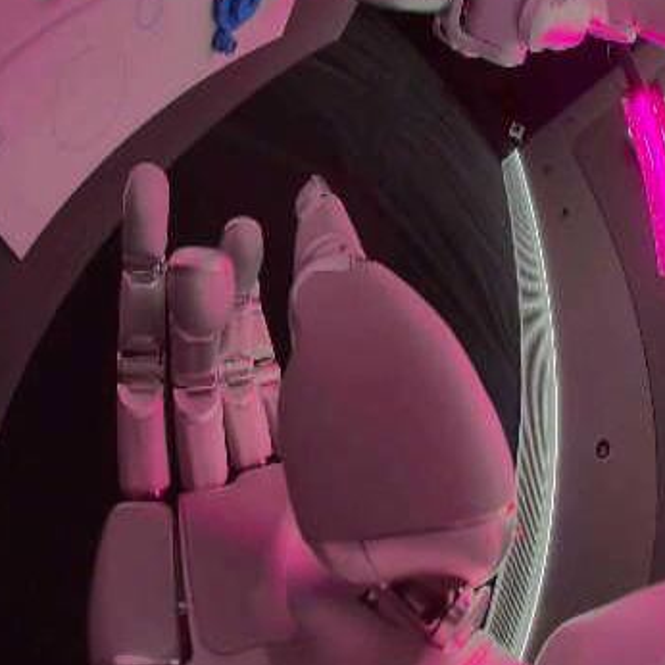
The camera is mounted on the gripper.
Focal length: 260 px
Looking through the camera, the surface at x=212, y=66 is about 7.6 inches away.
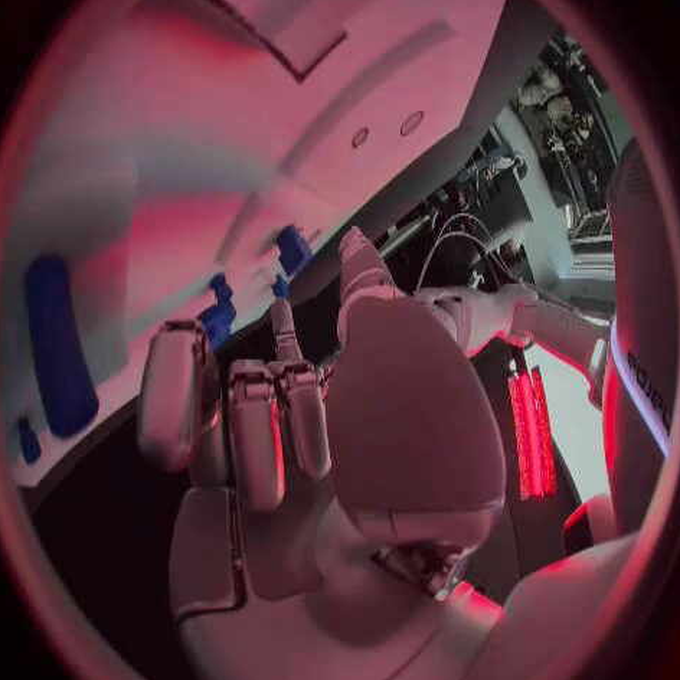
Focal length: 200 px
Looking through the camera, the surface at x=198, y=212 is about 2.6 inches away.
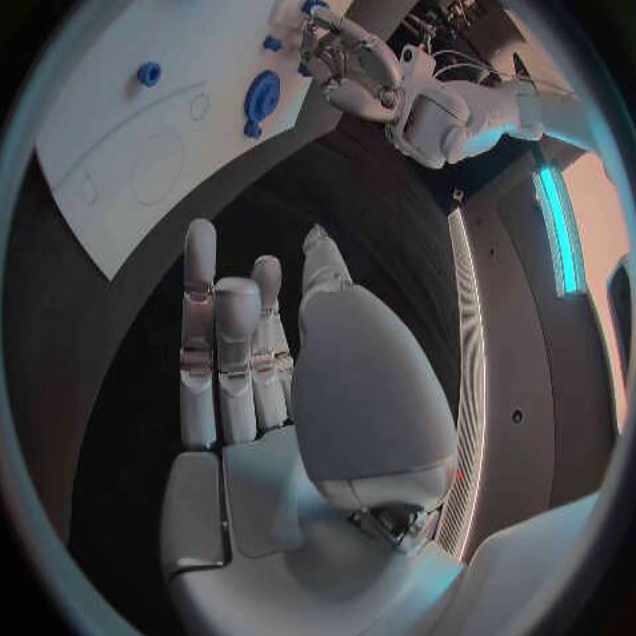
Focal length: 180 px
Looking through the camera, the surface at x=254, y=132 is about 7.4 inches away.
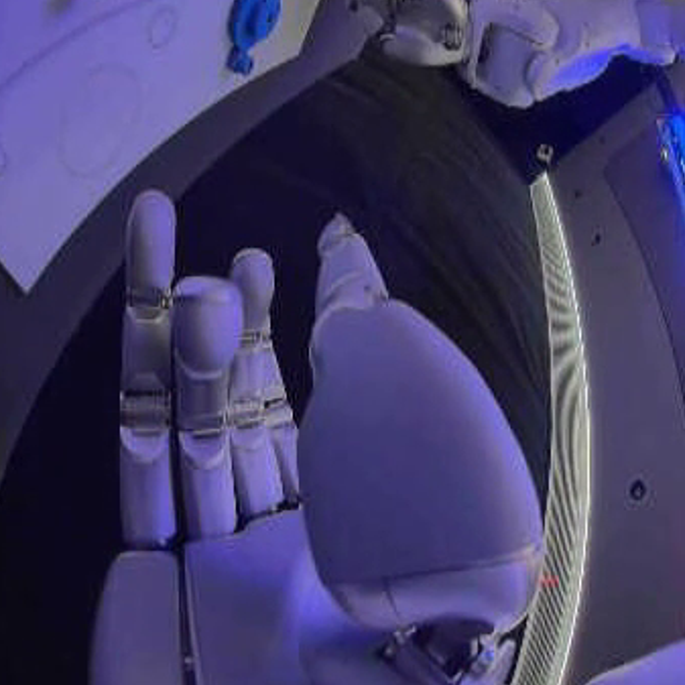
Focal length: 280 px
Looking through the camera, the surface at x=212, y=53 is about 6.4 inches away.
